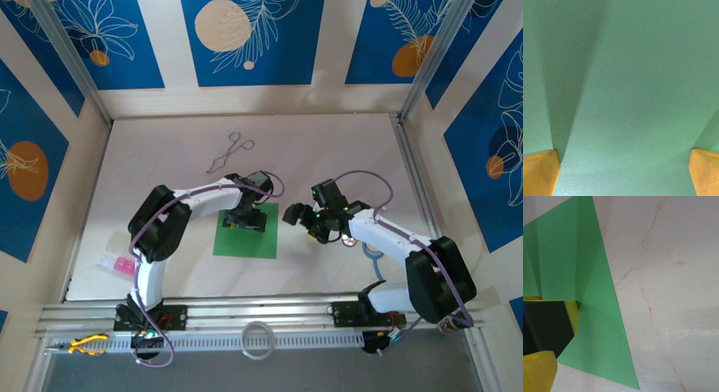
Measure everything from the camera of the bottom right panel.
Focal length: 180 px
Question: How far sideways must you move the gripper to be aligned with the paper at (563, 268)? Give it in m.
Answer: Left: 0.081 m

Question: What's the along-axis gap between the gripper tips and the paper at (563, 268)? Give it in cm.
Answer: Around 11.8 cm

